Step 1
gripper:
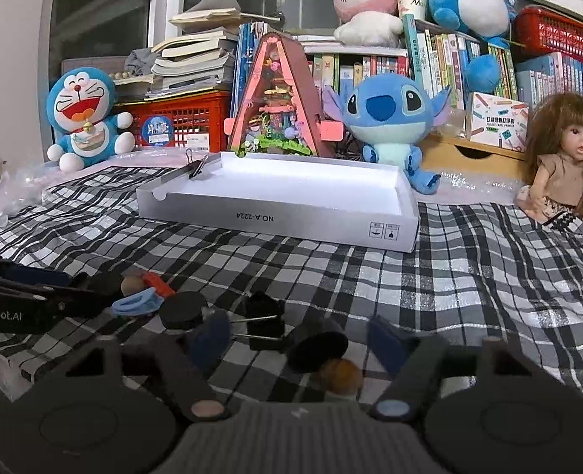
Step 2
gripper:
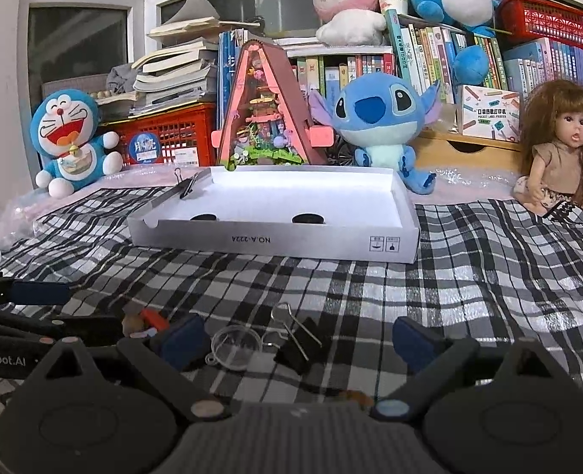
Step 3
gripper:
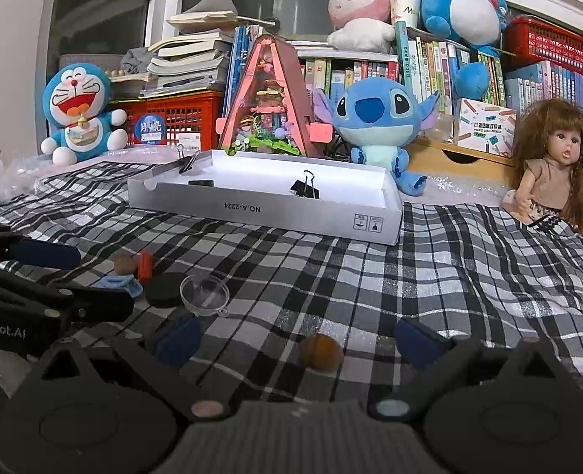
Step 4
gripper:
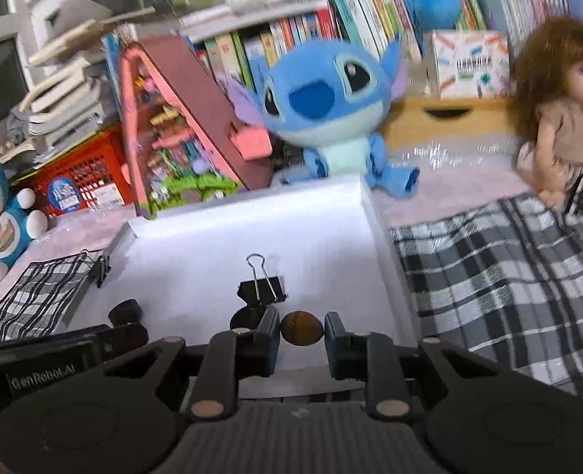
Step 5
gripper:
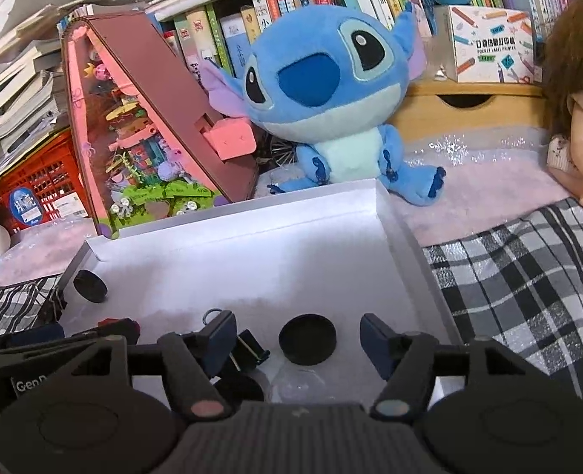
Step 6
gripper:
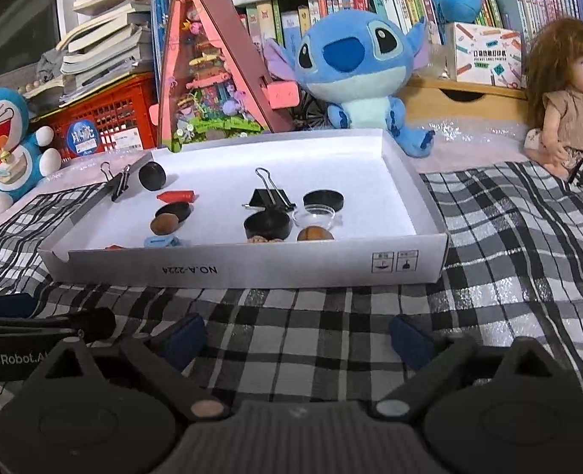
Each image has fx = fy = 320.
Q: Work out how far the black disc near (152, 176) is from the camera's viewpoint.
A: 33.2 cm
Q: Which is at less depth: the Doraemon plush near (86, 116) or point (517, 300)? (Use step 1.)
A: Point (517, 300)
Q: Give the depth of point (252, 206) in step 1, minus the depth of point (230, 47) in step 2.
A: -24.8 cm
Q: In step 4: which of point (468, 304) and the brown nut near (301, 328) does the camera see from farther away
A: Point (468, 304)
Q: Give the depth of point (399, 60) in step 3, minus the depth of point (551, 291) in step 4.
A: 36.0 cm
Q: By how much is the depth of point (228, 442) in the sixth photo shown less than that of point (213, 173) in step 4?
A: 33.3 cm
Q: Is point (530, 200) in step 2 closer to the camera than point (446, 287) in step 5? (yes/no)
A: No
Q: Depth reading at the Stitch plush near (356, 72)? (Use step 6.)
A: 31.4 cm
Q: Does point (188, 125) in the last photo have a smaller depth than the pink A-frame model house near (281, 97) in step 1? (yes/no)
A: Yes
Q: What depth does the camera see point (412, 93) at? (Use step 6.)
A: 40.8 cm
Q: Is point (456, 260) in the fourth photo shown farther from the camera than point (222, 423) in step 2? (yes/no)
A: Yes
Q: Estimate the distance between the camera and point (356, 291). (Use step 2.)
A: 24.2 cm
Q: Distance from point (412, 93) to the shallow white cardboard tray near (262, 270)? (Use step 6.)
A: 37.7 cm
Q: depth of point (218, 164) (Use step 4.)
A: 35.9 cm
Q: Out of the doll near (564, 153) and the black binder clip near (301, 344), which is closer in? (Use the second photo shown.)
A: The black binder clip
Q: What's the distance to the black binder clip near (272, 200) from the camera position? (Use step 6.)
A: 24.6 cm
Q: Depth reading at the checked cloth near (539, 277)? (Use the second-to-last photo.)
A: 15.7 cm
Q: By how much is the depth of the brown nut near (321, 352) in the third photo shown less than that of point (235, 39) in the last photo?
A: 19.7 cm
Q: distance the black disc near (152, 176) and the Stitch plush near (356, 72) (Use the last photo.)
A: 25.7 cm
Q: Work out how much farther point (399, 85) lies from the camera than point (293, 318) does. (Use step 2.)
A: 20.3 cm
